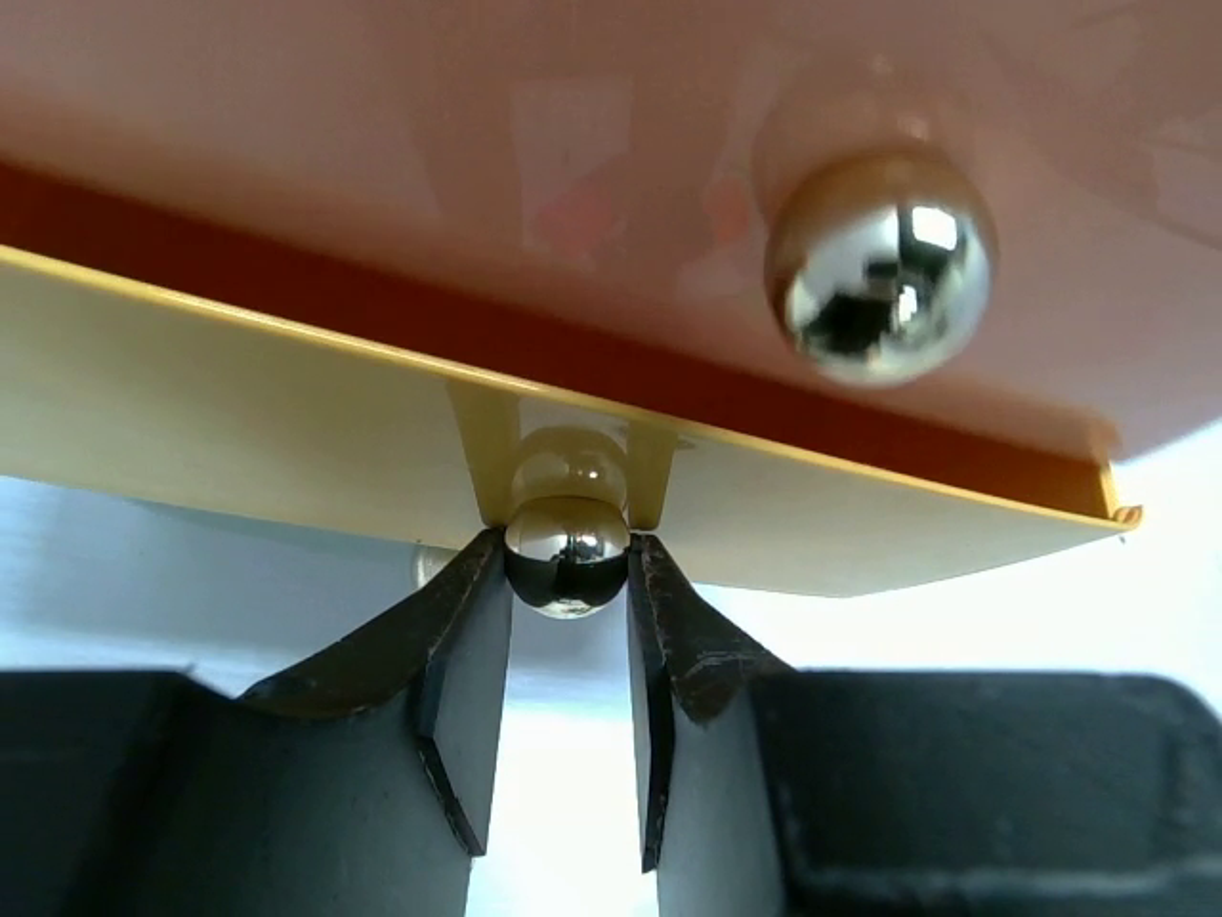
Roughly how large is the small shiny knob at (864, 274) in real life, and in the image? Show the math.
Actual size: about 2.2 cm
Edge pixels: (773, 305), (994, 232)
Size in the image = sqrt((994 - 773)^2 + (305 - 232)^2) = 233 px
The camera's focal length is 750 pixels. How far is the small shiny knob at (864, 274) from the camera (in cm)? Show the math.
Distance = focal length * actual size / size in the image = 750 * 2.2 / 233 = 7.1 cm
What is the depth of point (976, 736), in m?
0.03
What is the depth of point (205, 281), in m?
0.09
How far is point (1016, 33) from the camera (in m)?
0.06
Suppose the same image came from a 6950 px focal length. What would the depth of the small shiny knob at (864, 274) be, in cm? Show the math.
Distance = focal length * actual size / size in the image = 6950 * 2.2 / 233 = 65.6 cm
